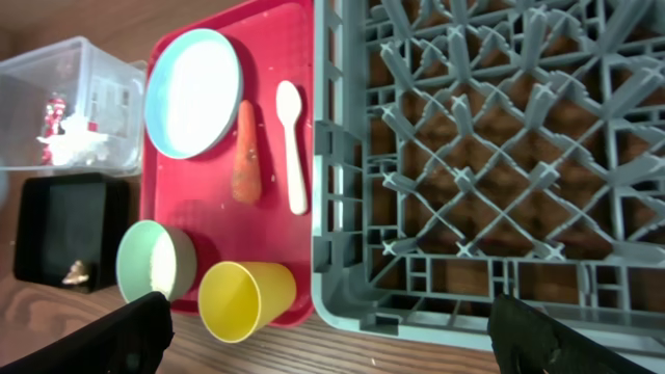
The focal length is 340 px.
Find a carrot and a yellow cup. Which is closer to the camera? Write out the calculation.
Carrot: at (245, 182), depth ≈ 39.0 cm
Yellow cup: at (264, 279), depth ≈ 32.7 cm
Comparison: 32.7 < 39.0
Closer: yellow cup
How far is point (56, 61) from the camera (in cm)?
52.0
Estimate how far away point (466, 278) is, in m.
0.306
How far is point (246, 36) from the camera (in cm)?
45.5
